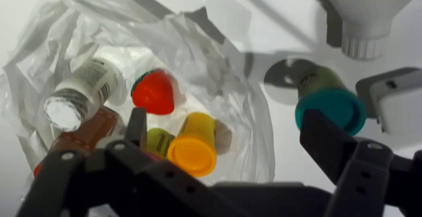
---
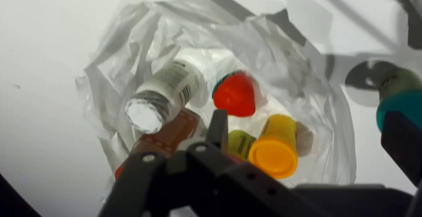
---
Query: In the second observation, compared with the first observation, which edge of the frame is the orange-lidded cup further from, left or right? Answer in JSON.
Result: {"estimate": "left"}
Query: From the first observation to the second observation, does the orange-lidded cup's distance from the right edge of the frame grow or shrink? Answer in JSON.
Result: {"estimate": "shrink"}
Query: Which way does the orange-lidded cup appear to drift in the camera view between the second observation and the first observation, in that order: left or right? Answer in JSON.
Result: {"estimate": "left"}
